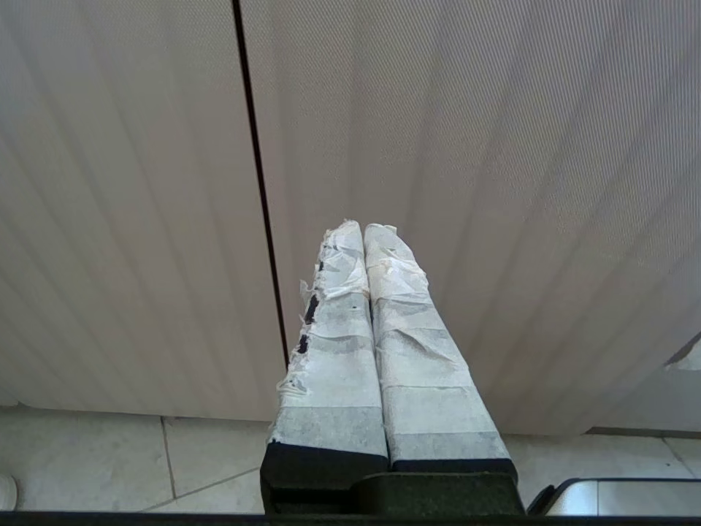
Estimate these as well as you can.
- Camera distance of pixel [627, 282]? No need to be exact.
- ~16 in
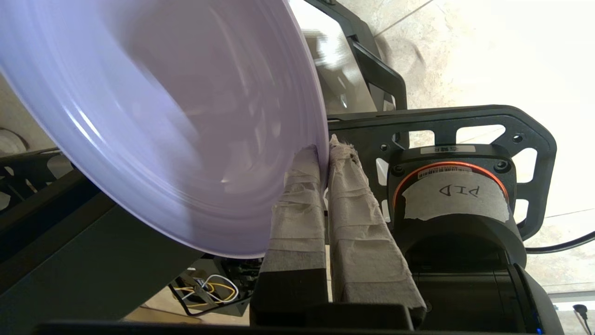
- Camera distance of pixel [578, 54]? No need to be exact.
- ~21 in
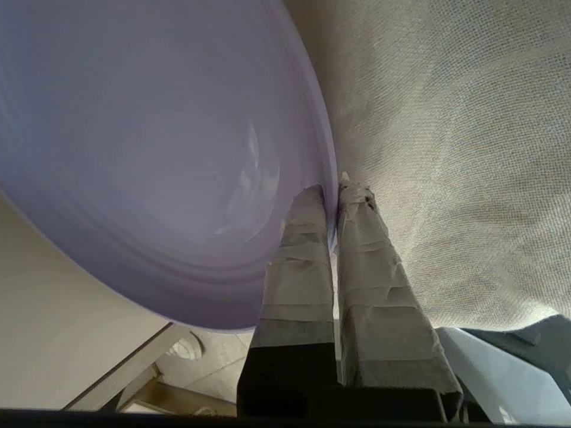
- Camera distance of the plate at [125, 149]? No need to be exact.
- ~8 in
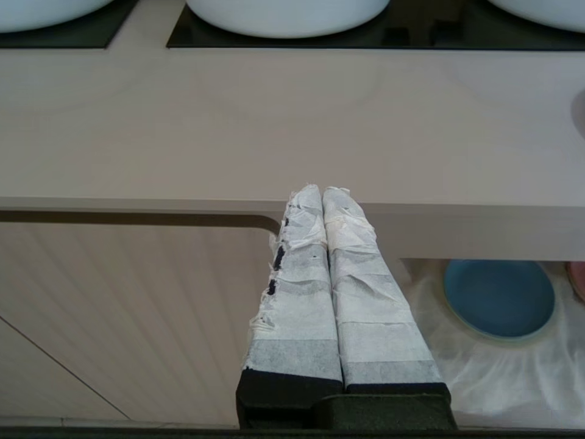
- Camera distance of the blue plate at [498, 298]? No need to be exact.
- ~28 in
